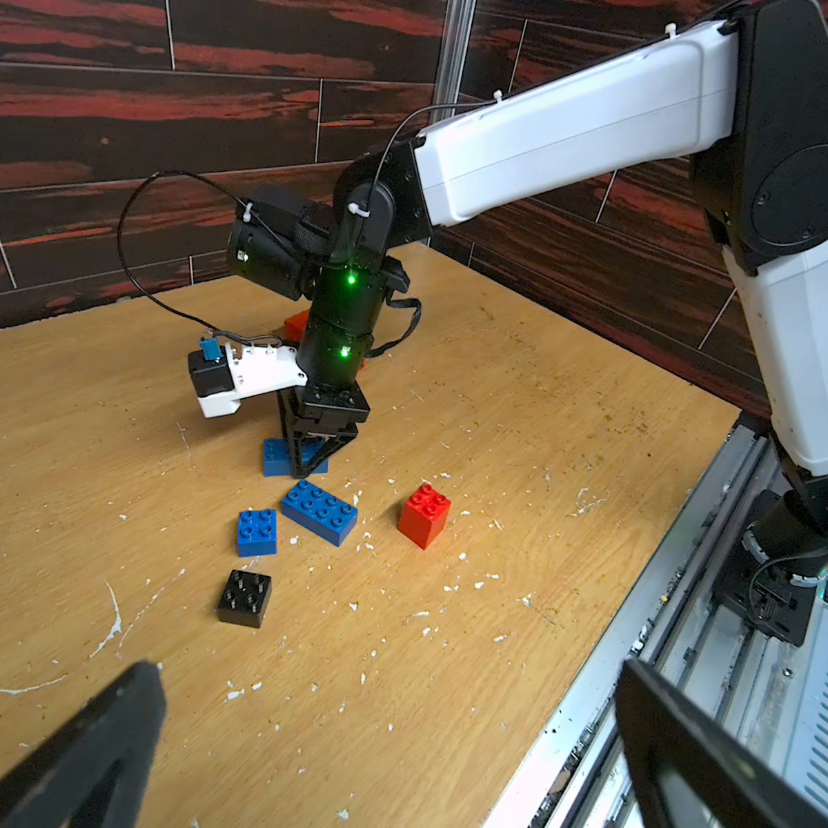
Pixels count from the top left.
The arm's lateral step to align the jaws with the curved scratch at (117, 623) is 19.1cm to the left.
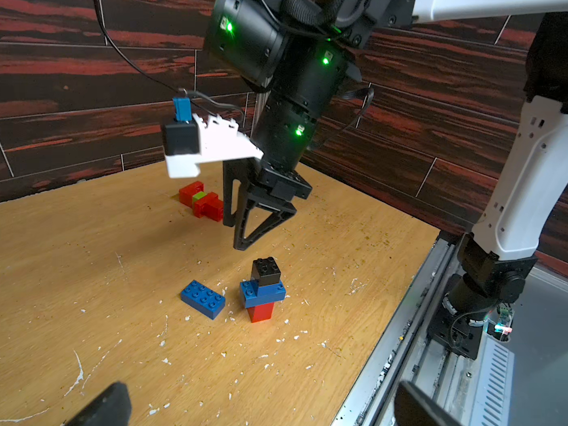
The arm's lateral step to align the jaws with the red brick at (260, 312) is 1.0cm to the right.
